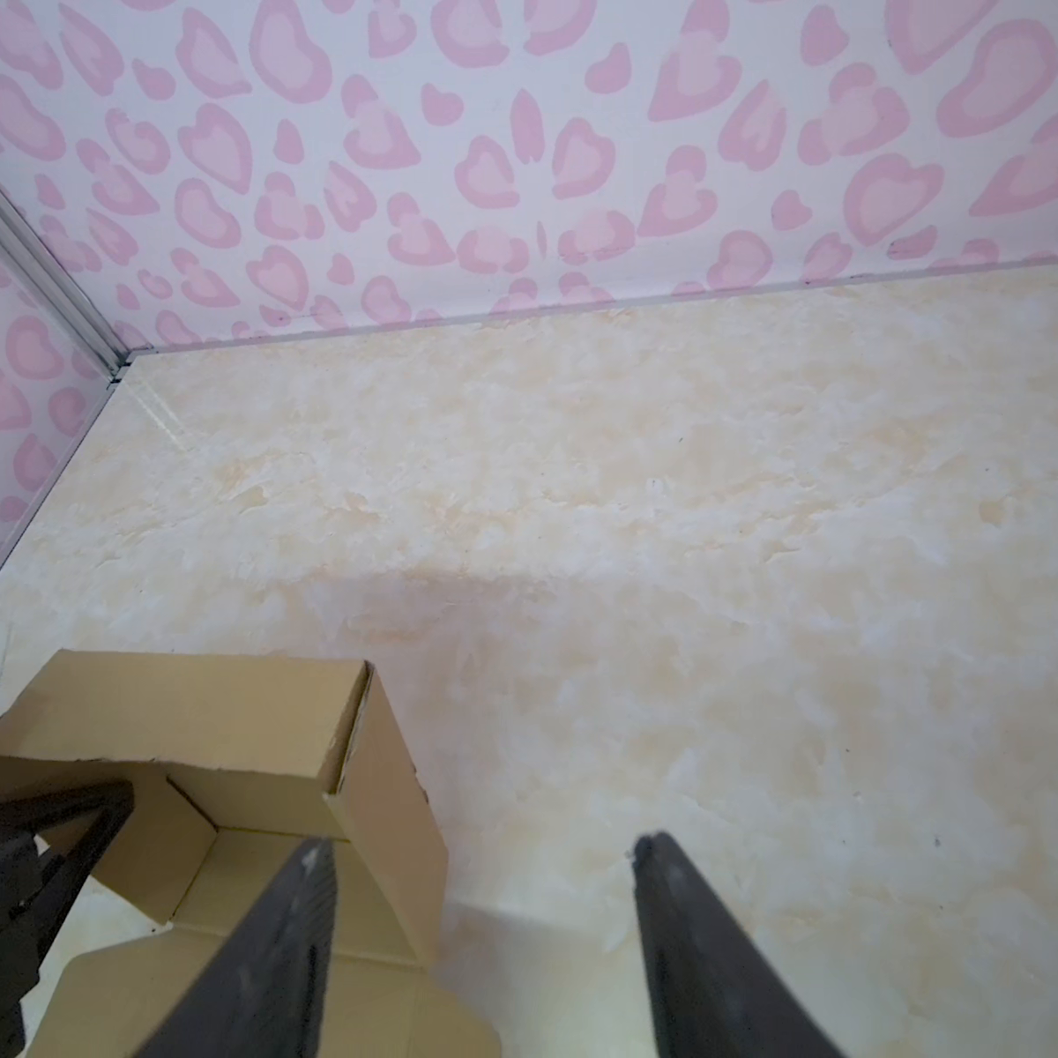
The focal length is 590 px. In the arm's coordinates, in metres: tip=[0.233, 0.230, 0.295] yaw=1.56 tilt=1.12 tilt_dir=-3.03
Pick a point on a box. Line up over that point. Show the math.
Box: pixel (258, 751)
Going straight down, the gripper lands at: (607, 959)
Offset right in the image ≈ -0.102 m
Offset up in the image ≈ 0.052 m
Image right, in the arm's axes = (cos(yaw), sin(yaw)) = (cos(1.56), sin(1.56)) = (0.011, 1.000)
Image up, in the arm's axes = (-sin(yaw), cos(yaw)) = (-1.000, 0.011)
Move = offset right · image right + offset up · image up = -0.102 · (0.011, 1.000) + 0.052 · (-1.000, 0.011) = (-0.053, -0.101) m
Goal = tip + move = (0.233, 0.230) + (-0.053, -0.101) = (0.180, 0.129) m
Length of the move = √((-0.053)² + (-0.101)²) = 0.114 m
Lined up before moving (within 0.02 m)? 0.114 ≥ 0.02, so no
